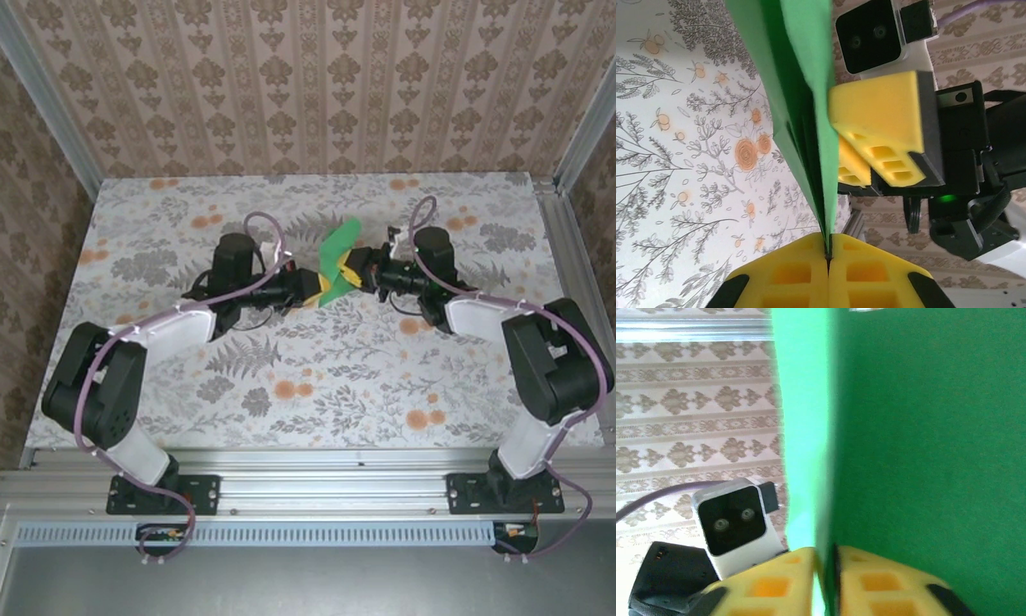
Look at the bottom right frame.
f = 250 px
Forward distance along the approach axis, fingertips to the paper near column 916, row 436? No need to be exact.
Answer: About 5 centimetres
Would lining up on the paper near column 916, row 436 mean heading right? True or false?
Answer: True
